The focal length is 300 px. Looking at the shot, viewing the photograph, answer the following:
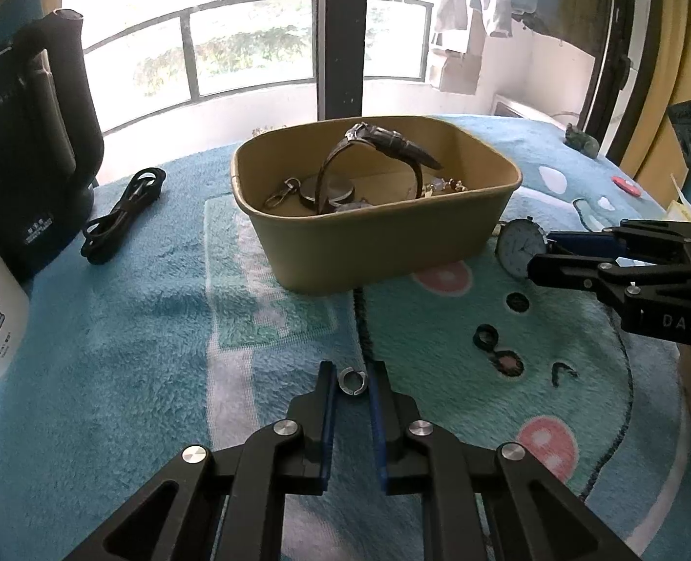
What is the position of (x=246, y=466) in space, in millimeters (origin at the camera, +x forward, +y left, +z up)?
(60, 24, -45)

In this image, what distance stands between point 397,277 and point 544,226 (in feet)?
0.457

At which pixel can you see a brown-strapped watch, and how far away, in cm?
[389, 143], 13.1 cm

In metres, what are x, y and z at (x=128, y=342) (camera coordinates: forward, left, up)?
(0.129, 0.117, -0.032)

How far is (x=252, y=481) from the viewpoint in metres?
0.055

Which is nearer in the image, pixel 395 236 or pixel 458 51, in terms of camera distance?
pixel 395 236

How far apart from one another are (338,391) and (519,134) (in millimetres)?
417

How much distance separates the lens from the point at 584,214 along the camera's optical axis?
213mm

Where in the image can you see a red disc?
[627,184]

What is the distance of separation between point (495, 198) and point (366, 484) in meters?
0.142

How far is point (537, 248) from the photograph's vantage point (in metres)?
0.141

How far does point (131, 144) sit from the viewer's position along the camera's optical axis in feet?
4.160

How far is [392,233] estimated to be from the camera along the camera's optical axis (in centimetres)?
13.0

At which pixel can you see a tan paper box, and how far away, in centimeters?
(384, 245), 13.5 centimeters

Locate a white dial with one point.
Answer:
[521,245]

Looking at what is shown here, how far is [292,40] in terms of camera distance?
1272mm

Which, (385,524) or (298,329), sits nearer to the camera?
(385,524)

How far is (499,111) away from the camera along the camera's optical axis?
1.682 meters

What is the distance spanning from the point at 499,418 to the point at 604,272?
8.4 centimetres

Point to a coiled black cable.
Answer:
(123, 216)

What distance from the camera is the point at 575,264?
0.122m

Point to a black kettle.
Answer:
[28,167]

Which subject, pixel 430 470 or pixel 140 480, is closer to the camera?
pixel 430 470
